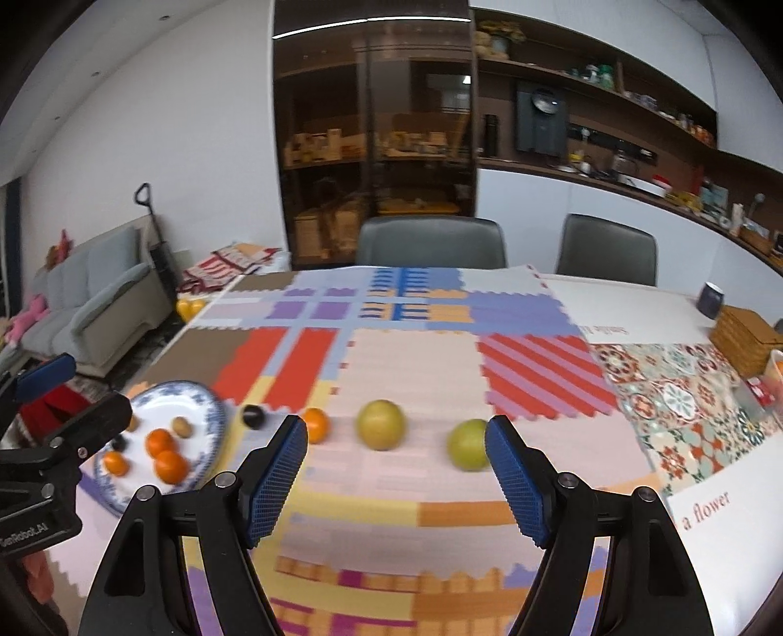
If a box is put right beside the dark plum at 254,416 on its left-hand side in the picture, is it horizontally closer to the yellow-green pear at 381,423 than the dark plum at 254,416 is?
No.
If the image were spun half a turn in its own plane, would the yellow-green pear at 381,423 lie to the left or right of the dark plum at 254,416?
Left.
